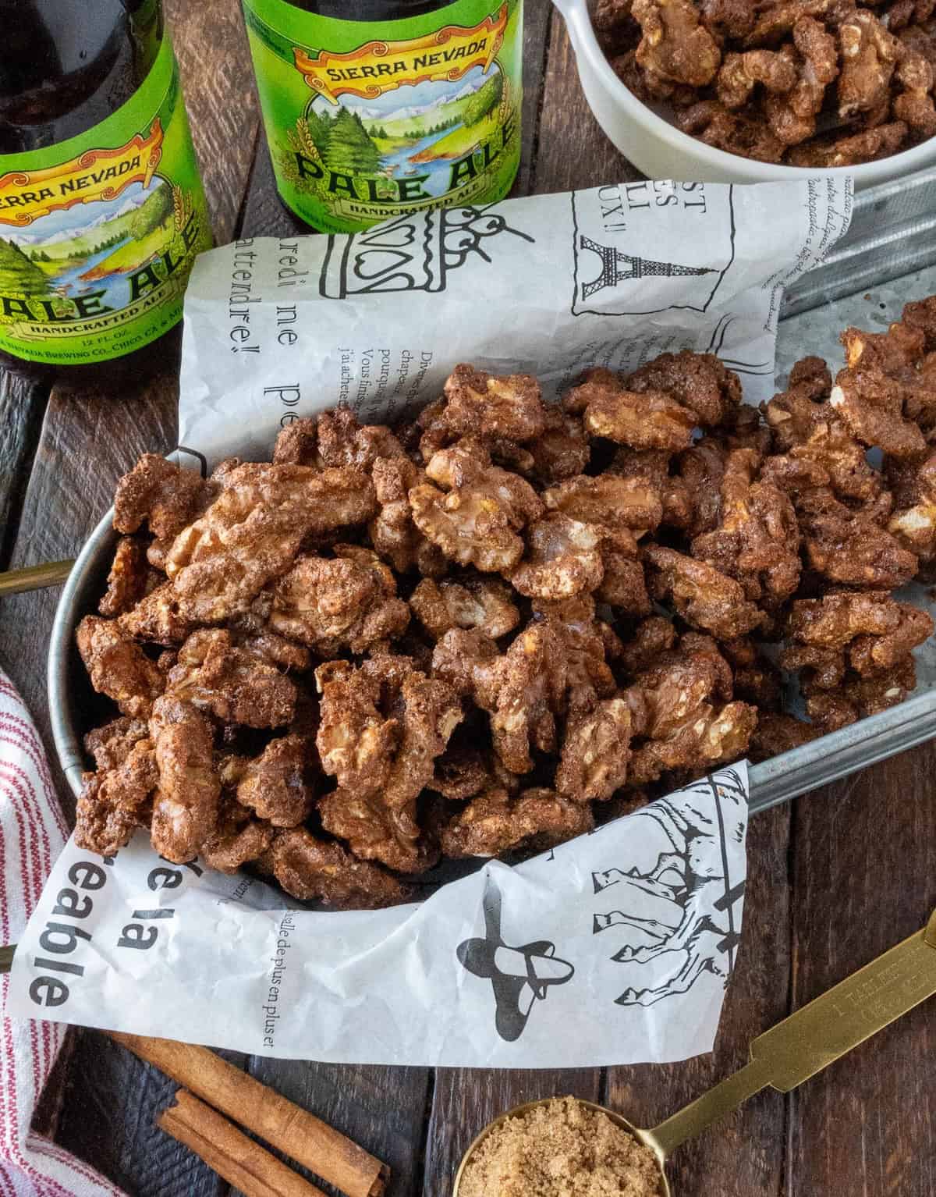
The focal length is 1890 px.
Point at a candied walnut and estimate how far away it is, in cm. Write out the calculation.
Position in the image: (260, 531)
Opposite edges: (176, 591), (353, 470)
Size in the image = sqrt((353 - 176)^2 + (591 - 470)^2) = 214 px
True size: about 4.2 cm
Depth = focal length * true size / size in the image = 1890 * 4.2 / 214 = 37.1 cm
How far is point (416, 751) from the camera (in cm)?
34.8
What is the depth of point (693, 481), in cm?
39.7
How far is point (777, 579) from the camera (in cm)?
37.8
